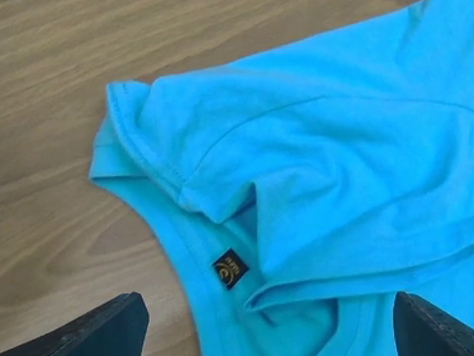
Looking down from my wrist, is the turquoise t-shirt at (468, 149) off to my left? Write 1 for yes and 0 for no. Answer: 0
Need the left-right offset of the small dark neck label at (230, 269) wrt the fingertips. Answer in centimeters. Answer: left 2.6
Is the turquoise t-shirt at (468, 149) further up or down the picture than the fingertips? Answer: up
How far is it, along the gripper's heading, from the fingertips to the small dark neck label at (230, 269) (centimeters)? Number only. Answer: 8.2
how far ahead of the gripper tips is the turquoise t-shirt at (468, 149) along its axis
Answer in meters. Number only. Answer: 0.161
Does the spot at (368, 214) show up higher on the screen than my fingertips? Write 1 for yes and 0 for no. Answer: 1
